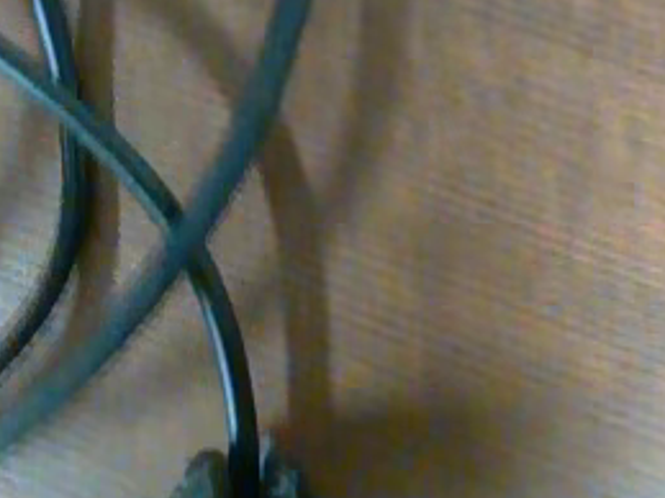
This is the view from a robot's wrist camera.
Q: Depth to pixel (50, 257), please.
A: Around 10.0 cm.
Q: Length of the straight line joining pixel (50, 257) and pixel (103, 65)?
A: Around 2.5 cm.
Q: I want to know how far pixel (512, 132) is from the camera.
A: Around 9.5 cm.
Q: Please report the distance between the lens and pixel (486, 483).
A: Around 9.6 cm.
